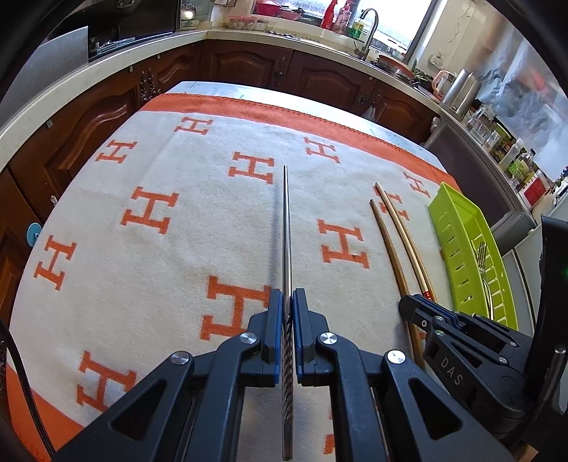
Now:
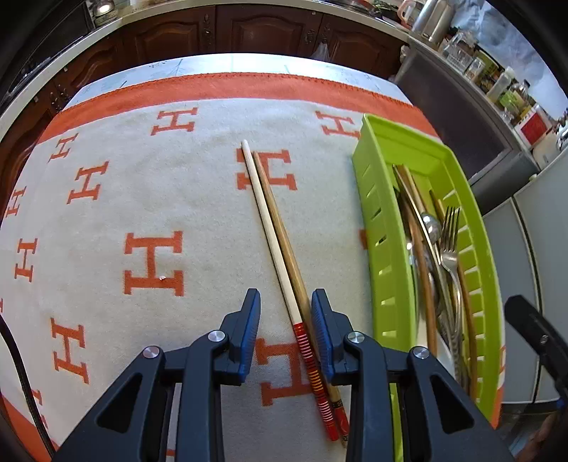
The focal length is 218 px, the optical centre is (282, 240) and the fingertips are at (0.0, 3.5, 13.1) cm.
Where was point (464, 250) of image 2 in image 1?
[491, 281]
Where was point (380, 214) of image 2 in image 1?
[458, 254]
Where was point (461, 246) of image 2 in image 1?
[489, 278]
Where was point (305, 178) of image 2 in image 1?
[411, 215]
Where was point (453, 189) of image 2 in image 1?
[480, 233]
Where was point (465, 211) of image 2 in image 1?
[490, 252]
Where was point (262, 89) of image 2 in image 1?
[370, 147]
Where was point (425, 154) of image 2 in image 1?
[465, 210]
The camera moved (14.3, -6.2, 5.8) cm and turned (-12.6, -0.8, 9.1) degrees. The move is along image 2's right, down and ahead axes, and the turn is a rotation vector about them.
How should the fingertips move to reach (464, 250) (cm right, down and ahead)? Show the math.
In image 1: (491, 281)
Lens distortion: too large to triangulate
Estimated depth ≈ 15.2 cm
Right of the camera ≈ 17.1 cm
Down from the camera ≈ 0.9 cm
From the fingertips = (right, down, depth) − fingertips = (17.1, 0.9, 15.2) − (0.0, 3.5, 13.1) = (17.1, -2.6, 2.1) cm
Between the fingers? no
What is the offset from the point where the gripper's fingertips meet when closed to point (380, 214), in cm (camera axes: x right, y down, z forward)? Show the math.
In image 1: (458, 254)
Lens distortion: too large to triangulate
Estimated depth ≈ 13.9 cm
Right of the camera ≈ 6.7 cm
Down from the camera ≈ -1.8 cm
From the fingertips = (right, down, depth) − fingertips = (6.7, -1.8, 13.9) − (0.0, 3.5, 13.1) = (6.7, -5.3, 0.8) cm
Between the fingers? no
